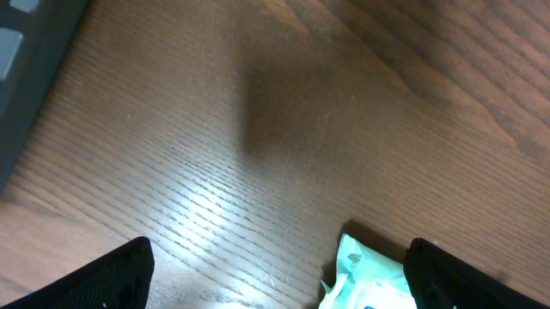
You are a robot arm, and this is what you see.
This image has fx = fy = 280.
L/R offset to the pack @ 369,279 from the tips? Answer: Right: 6.1 centimeters.
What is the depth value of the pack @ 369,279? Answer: 18.1 centimeters.
